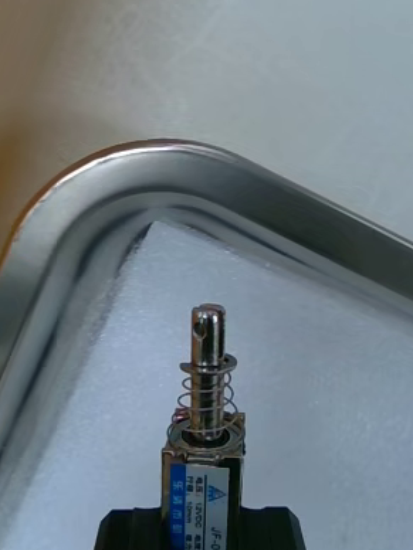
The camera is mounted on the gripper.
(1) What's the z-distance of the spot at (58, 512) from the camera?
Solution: 0.171 meters
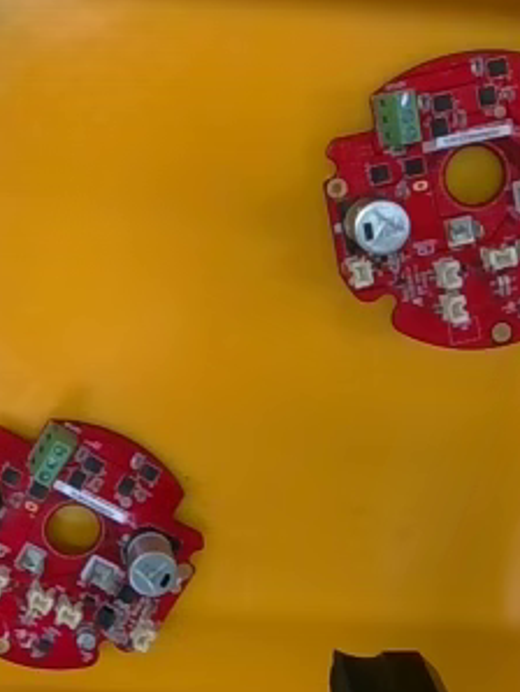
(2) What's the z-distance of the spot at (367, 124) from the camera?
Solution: 0.281 meters
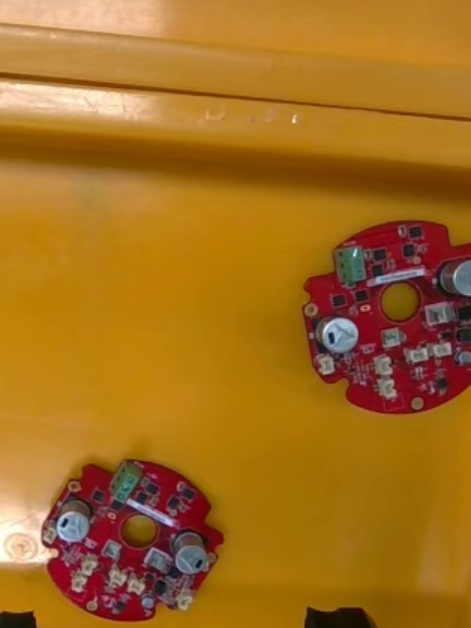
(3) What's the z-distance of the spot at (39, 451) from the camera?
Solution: 0.294 meters
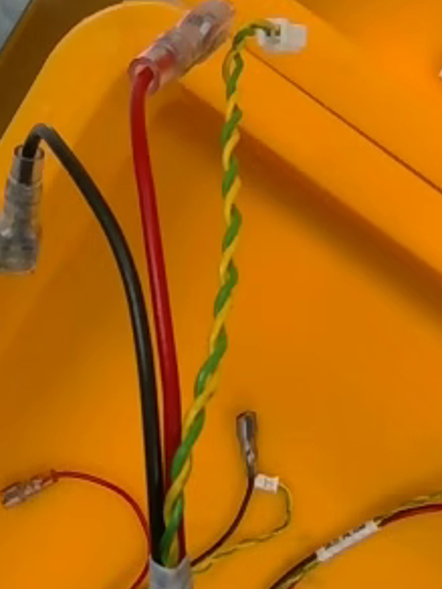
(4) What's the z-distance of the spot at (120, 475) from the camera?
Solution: 0.282 meters
